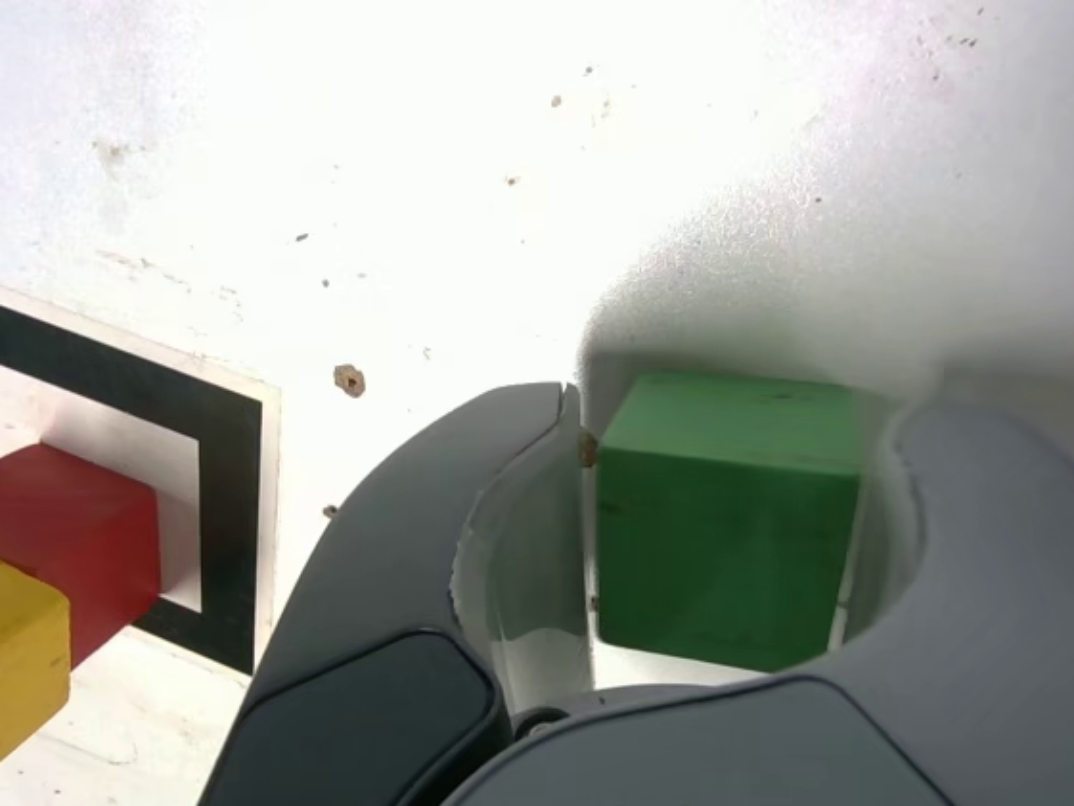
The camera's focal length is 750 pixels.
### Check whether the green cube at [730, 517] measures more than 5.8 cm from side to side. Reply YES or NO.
NO.

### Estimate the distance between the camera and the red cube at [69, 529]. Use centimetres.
~18.6 cm.

